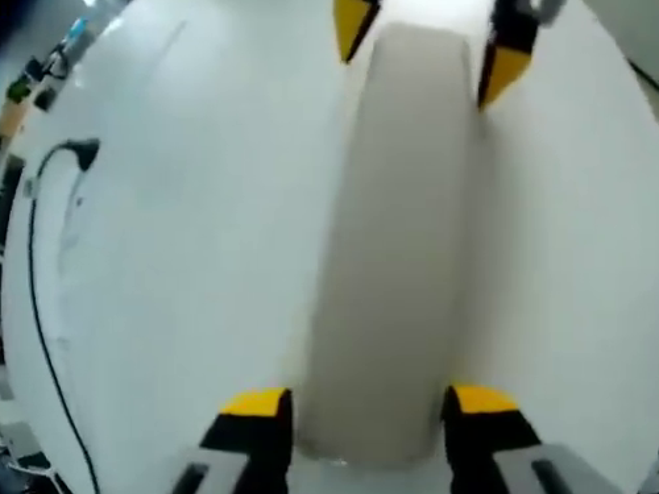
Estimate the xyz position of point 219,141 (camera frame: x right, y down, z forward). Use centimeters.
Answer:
(-7.4, -6.9, 16.3)

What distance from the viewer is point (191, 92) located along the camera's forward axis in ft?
0.602

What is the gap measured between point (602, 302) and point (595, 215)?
0.055m

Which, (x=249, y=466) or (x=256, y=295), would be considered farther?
(x=256, y=295)

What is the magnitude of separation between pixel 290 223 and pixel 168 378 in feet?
0.409

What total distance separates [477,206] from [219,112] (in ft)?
0.582

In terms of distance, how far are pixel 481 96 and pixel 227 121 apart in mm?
160

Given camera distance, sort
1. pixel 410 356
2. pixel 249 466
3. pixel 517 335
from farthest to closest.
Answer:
pixel 517 335 → pixel 410 356 → pixel 249 466

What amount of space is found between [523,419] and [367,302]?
0.067 m

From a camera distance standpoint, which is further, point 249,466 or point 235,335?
point 235,335

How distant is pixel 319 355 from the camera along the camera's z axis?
9.3 cm

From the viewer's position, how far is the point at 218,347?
0.445ft

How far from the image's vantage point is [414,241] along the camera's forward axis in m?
0.095

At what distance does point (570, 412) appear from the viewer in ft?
0.294

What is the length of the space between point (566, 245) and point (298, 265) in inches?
5.79

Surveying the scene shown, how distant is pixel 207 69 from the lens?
0.188 metres

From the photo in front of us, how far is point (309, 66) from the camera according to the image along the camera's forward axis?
0.165 meters

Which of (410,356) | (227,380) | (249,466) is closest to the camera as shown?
(249,466)

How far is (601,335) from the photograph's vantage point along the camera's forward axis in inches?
3.74

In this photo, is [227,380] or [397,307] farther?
[227,380]

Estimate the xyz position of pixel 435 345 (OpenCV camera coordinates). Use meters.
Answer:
(0.037, 0.035, 0.088)

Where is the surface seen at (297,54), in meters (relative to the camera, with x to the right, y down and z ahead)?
(-0.030, -0.144, 0.170)

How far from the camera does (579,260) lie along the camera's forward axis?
0.108 m
